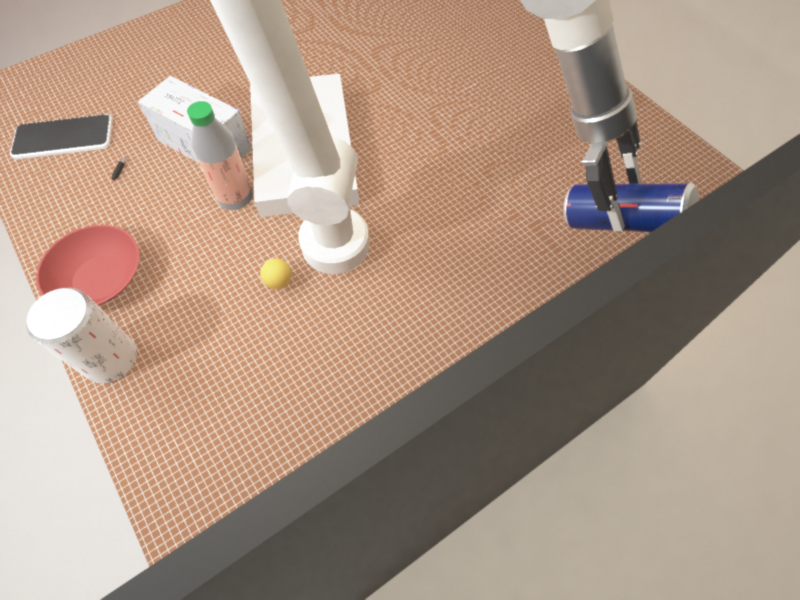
checking depth order, the can at pixel <633, 203> or the phone at pixel <62, 136> nearer the camera? Answer: can
Please verify whether the lens is less than 44 cm from the bowl at pixel <90, 263>. Answer: no
what is distance of the surface at <326, 306> to the camera
[cm] Answer: 71.7
Distance of the surface at <326, 306> relative to the bowl at pixel <90, 263>? [cm] Answer: 32.8
Could you check which is nearer to the camera, the surface at <134, 153> or the surface at <2, 239>? Answer: surface at <134, 153>
Find the real distance, not the image one, between the surface at <641, 20> and the can at pixel <633, 203>. [cm] Answer: 181.5
